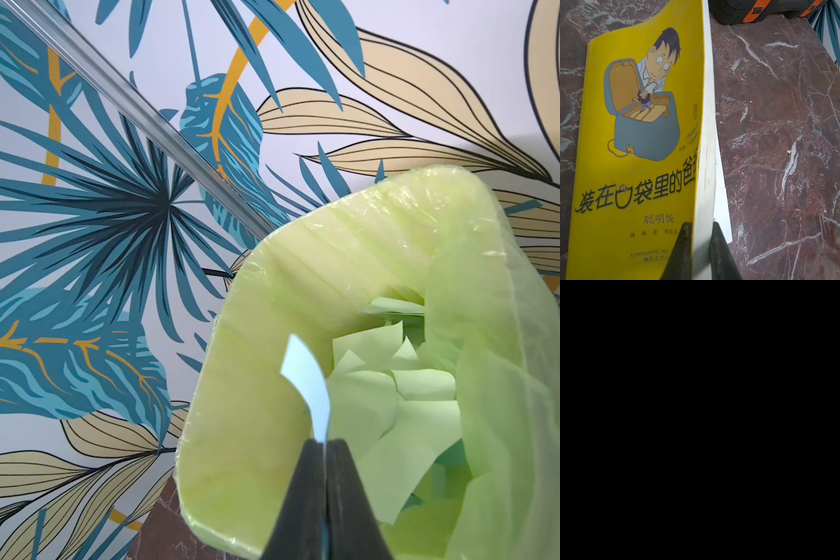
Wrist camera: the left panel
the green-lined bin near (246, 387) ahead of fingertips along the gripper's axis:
124 mm.
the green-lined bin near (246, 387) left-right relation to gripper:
Left.
